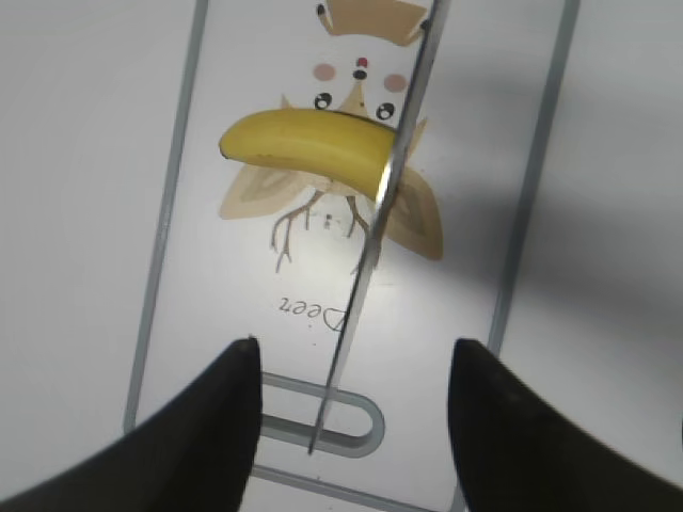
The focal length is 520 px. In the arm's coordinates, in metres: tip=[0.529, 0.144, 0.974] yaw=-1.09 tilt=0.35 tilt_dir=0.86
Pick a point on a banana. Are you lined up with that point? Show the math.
Banana: pixel (345, 148)
Spot straight below the gripper: (393, 284)
Gap right in the picture ≈ -0.026 m
Gap up in the picture ≈ 0.076 m
Picture right, in the arm's axes = (cos(yaw), sin(yaw)) = (cos(-1.09), sin(-1.09)) = (0.462, -0.887)
Picture up, in the arm's axes = (-sin(yaw), cos(yaw)) = (0.887, 0.462)
Move = gap right × picture right + gap up × picture up = -0.026 × (0.462, -0.887) + 0.076 × (0.887, 0.462) = (0.055, 0.058) m
Target = tip + move = (0.529, 0.144) + (0.055, 0.058) = (0.584, 0.202) m
Distance to move = √(0.055² + 0.058²) = 0.080 m
Lined up (within 0.02 m)? 0.080 ≥ 0.02, so no
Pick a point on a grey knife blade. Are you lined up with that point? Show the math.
Grey knife blade: pixel (434, 24)
Spot straight below the gripper: (393, 284)
Gap right in the picture ≈ 0.022 m
Gap up in the picture ≈ 0.151 m
Picture right, in the arm's axes = (cos(yaw), sin(yaw)) = (cos(-1.09), sin(-1.09)) = (0.462, -0.887)
Picture up, in the arm's axes = (-sin(yaw), cos(yaw)) = (0.887, 0.462)
Move = gap right × picture right + gap up × picture up = 0.022 × (0.462, -0.887) + 0.151 × (0.887, 0.462) = (0.144, 0.050) m
Target = tip + move = (0.529, 0.144) + (0.144, 0.050) = (0.673, 0.194) m
Distance to move = √(0.144² + 0.050²) = 0.152 m
Lined up (within 0.02 m)? 0.152 ≥ 0.02, so no
